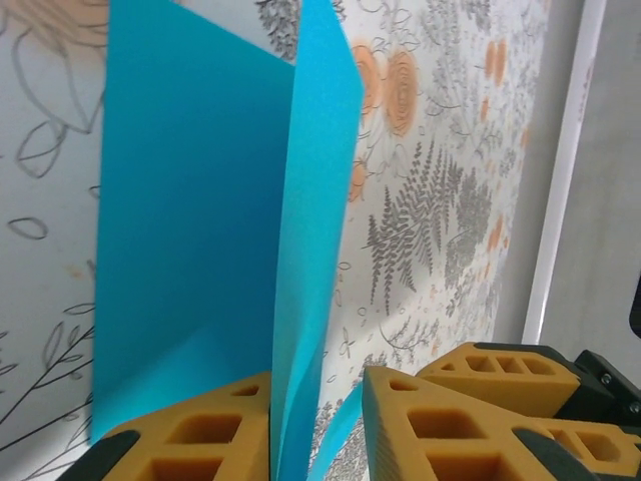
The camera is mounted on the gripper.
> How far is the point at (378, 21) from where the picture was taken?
About 6 in.
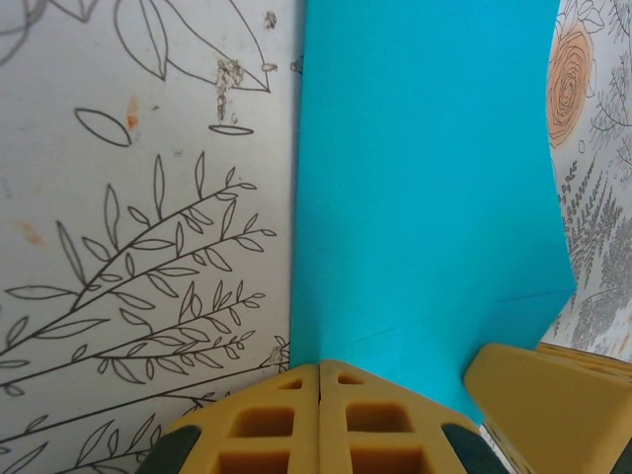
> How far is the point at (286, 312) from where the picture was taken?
About 3 in.
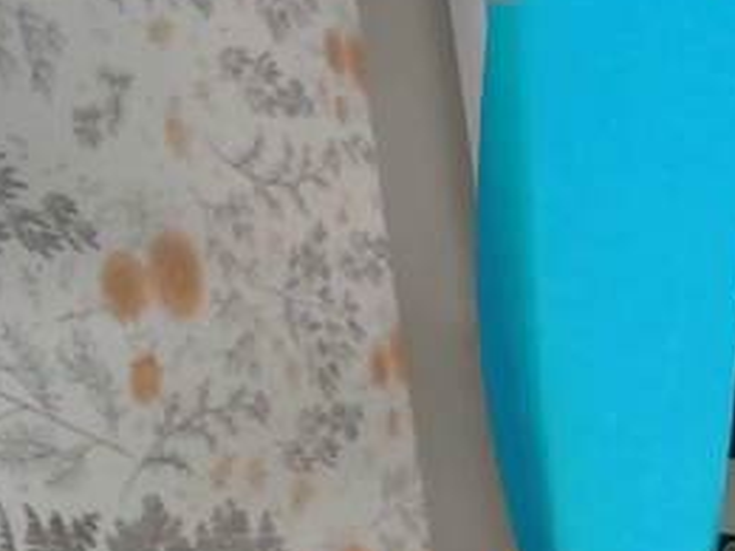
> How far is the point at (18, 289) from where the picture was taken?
About 16 in.
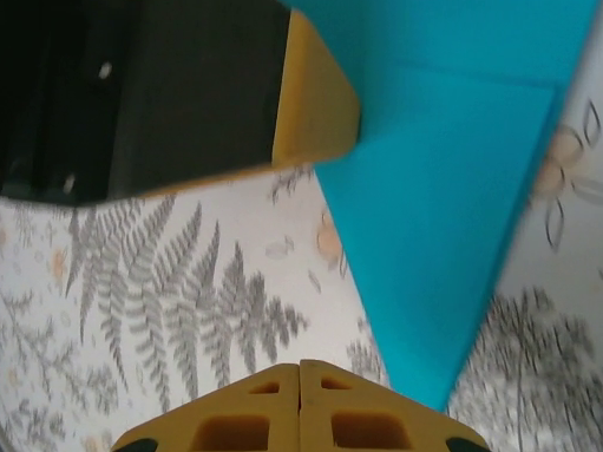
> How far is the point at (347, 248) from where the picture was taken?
About 6 in.
